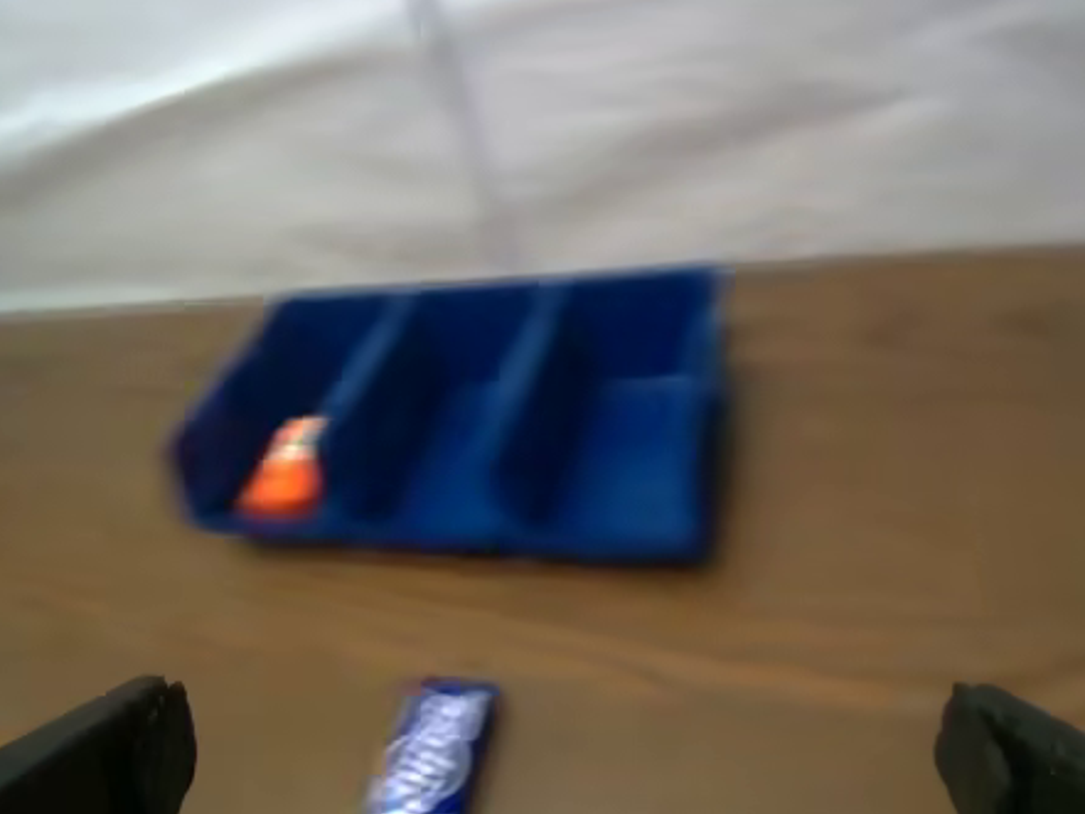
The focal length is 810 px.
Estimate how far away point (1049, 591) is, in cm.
35.0
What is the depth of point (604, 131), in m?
0.517
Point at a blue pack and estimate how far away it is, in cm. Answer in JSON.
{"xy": [421, 788], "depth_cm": 32.8}
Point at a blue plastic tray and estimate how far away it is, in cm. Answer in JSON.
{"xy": [515, 397], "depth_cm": 39.7}
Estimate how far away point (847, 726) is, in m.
0.327
